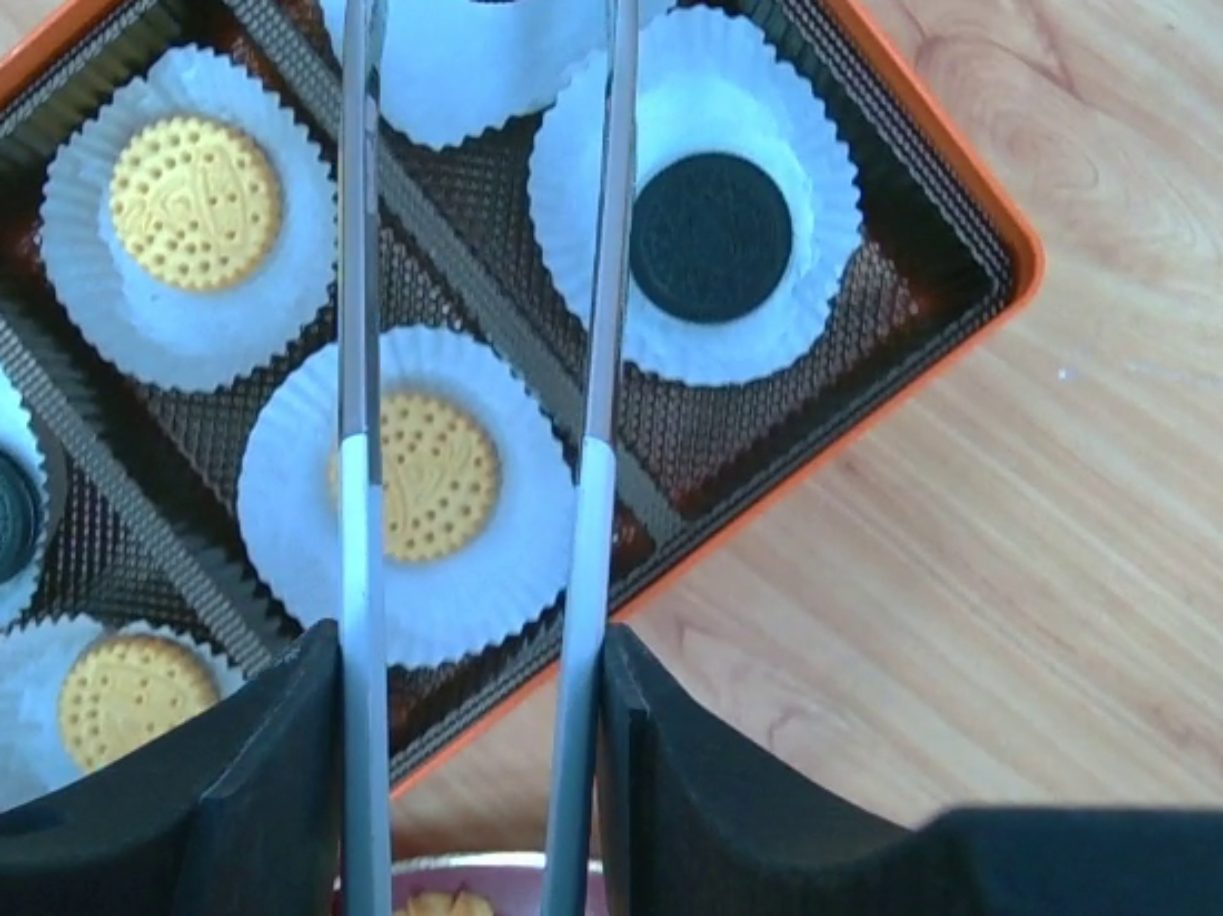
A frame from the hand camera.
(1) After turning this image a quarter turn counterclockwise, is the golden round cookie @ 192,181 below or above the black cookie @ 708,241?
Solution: Below.
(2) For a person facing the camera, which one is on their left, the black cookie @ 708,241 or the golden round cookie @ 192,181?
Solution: The black cookie.
